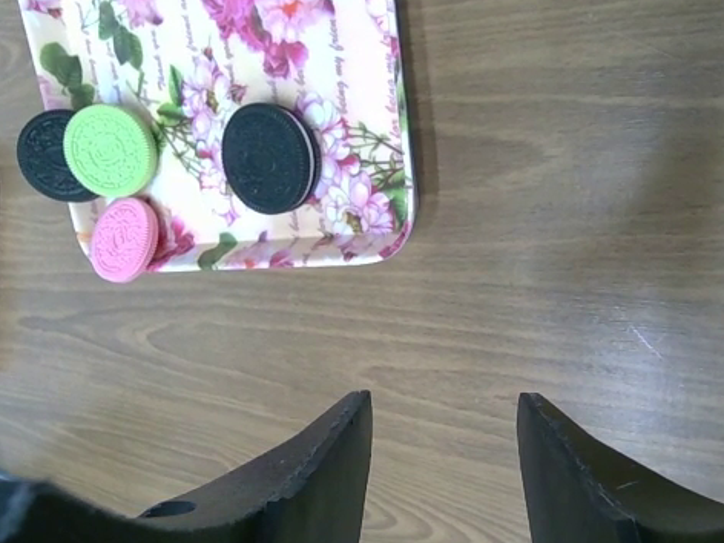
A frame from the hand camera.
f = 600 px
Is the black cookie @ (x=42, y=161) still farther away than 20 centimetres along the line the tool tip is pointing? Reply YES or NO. NO
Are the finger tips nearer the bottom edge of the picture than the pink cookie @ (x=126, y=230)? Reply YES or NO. YES
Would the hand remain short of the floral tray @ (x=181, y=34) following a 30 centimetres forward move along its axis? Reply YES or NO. NO
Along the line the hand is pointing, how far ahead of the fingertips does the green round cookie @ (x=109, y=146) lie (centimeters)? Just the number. 16.5
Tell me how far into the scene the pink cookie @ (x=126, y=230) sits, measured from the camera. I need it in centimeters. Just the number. 30.2
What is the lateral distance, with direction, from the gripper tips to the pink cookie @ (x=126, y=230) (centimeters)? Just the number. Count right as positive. -16.1
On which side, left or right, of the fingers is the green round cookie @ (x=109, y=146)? left
